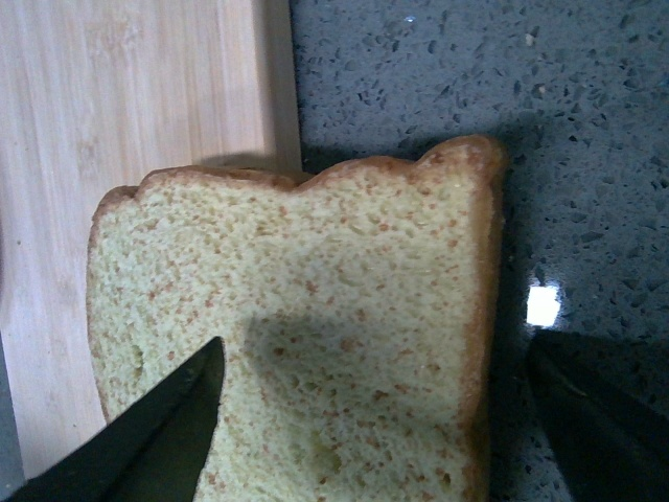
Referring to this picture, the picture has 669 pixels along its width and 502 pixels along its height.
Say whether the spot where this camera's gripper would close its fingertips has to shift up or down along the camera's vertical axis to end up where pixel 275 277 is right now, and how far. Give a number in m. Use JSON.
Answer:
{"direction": "up", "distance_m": 0.017}

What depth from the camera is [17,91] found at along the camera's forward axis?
0.197 m

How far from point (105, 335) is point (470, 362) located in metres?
0.124

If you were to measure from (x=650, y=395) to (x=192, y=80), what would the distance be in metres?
0.145

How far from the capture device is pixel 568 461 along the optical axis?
88 millimetres

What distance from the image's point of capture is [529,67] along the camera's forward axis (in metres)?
0.090

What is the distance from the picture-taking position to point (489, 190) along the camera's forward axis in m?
0.075

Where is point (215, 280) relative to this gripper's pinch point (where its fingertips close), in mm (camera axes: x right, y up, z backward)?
(-39, 16, -9)

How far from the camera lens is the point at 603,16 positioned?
0.270 ft

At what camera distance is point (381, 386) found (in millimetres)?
89

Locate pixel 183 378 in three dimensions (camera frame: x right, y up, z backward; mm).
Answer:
(-30, -24, -83)

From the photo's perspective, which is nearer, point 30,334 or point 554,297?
point 554,297

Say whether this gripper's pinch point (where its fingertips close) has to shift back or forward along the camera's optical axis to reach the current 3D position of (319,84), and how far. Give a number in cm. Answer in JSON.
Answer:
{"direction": "forward", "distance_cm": 2.0}

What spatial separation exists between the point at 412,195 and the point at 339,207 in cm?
1.6

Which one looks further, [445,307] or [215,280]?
[215,280]

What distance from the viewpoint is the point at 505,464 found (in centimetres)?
10.3

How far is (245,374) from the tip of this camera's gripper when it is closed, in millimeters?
33

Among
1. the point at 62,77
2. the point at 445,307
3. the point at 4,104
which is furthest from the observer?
the point at 4,104

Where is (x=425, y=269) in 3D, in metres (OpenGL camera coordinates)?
(0.018, -0.003, -0.081)

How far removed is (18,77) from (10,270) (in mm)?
104

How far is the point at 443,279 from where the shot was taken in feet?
0.260

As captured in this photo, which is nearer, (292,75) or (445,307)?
(445,307)

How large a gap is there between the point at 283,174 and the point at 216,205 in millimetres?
20

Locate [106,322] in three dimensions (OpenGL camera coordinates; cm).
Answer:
(-7.9, -2.3, -14.2)

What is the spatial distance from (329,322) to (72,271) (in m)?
0.154

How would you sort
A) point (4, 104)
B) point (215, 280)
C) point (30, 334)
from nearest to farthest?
1. point (215, 280)
2. point (4, 104)
3. point (30, 334)

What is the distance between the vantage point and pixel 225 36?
0.392 ft
